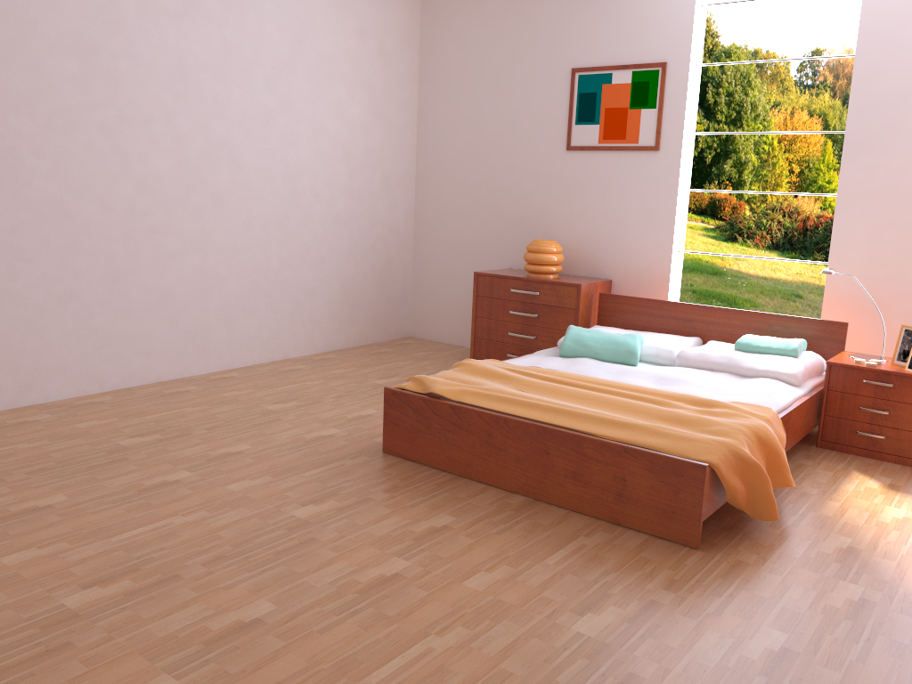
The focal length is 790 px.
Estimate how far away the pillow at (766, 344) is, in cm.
410.4
